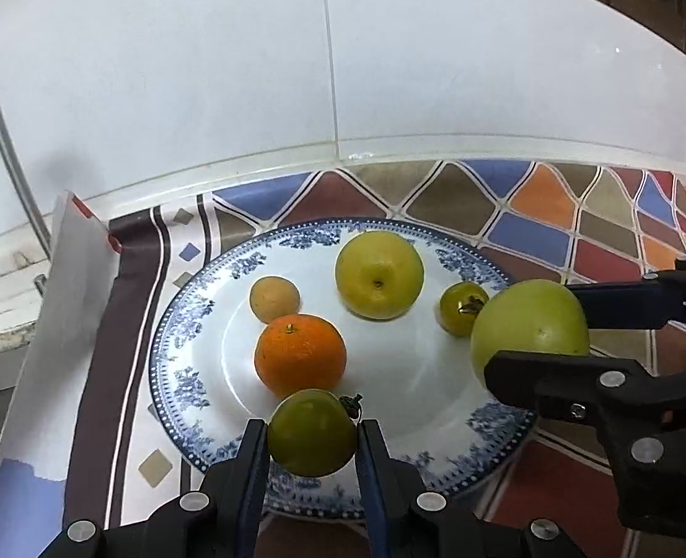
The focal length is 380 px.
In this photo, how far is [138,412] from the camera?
0.170 m

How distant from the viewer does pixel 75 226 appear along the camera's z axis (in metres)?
0.217

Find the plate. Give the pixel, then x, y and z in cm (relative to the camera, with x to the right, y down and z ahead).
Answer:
[186, 384], at (-7.8, 5.1, 17.4)

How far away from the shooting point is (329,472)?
0.107m

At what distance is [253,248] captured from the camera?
10.65 inches

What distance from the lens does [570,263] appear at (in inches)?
10.68

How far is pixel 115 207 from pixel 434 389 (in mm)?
285

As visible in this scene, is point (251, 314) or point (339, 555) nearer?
point (339, 555)

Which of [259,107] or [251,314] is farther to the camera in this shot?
[259,107]

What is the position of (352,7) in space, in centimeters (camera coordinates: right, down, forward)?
(1.3, -22.1, 25.0)

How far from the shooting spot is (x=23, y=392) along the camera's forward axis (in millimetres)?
143

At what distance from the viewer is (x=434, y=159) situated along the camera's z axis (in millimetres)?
325

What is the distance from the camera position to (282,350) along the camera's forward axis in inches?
6.30

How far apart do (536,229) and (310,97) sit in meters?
0.226

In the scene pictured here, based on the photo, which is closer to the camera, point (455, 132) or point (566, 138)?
point (455, 132)

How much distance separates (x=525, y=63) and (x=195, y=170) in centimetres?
33.1

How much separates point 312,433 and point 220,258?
185 mm

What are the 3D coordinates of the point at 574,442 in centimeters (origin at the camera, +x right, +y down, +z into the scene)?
(11.6, 7.4, 14.9)
